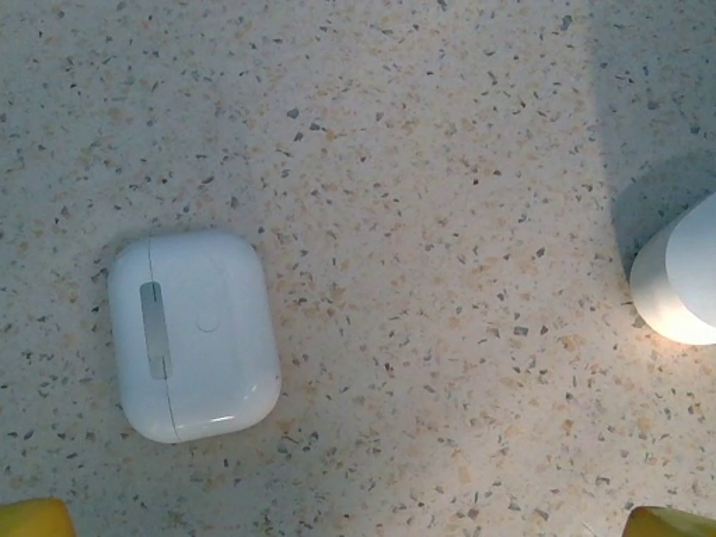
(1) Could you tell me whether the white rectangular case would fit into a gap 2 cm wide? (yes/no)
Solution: No
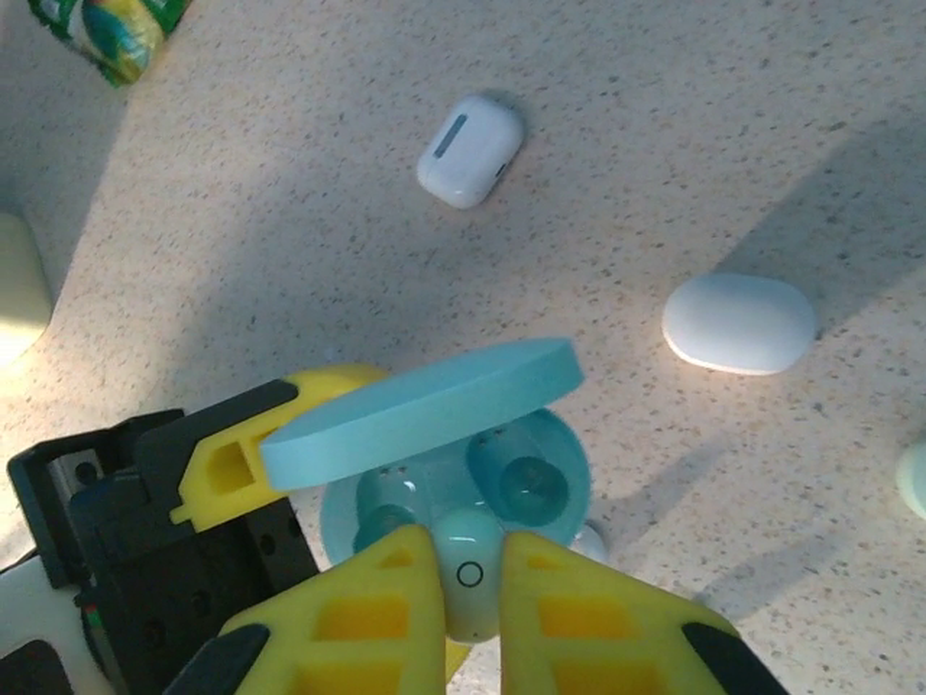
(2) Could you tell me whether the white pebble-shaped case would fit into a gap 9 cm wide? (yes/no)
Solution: Yes
